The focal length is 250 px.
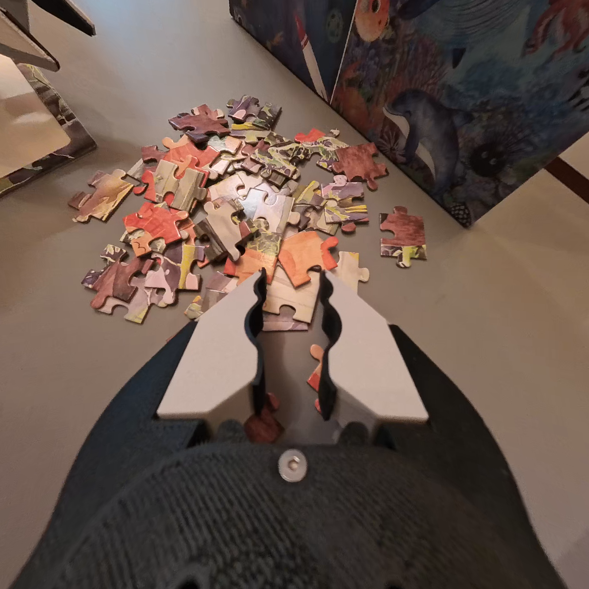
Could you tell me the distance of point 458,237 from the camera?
0.580ft

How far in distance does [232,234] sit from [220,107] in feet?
0.428

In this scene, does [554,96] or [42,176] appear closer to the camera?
[554,96]

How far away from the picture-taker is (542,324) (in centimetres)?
15.9

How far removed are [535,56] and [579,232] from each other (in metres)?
0.136

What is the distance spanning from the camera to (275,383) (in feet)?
0.468

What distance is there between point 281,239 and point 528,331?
16.8cm

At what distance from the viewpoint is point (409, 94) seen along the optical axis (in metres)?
0.161

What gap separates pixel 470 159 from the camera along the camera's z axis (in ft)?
0.503

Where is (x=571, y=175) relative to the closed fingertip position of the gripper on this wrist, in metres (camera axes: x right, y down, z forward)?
(0.221, -0.081, 0.044)

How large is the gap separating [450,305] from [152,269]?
0.196m

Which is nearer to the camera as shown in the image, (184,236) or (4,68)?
(184,236)

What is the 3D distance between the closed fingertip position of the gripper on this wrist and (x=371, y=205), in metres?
0.083

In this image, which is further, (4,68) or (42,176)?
(4,68)

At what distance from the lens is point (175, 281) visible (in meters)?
0.157

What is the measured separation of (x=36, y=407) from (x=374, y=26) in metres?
0.299

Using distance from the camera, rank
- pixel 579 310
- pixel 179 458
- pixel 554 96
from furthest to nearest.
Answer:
pixel 579 310, pixel 554 96, pixel 179 458

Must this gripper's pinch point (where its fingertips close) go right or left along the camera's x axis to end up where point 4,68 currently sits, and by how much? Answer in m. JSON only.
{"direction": "left", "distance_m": 0.247}

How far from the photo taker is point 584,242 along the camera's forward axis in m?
0.178

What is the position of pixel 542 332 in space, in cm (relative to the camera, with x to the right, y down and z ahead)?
(15.7, 2.4, 15.7)

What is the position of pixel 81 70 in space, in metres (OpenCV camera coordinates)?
(-0.185, -0.194, 0.214)

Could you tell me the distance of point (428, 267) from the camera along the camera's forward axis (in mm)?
169

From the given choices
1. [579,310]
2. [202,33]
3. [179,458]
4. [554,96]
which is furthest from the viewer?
[202,33]

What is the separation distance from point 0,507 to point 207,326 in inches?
5.80

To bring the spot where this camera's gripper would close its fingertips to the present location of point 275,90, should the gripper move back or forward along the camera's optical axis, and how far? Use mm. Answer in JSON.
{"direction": "forward", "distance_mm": 63}

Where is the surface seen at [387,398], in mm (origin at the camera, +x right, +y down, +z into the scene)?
(25, 28, 67)

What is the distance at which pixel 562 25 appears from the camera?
103mm
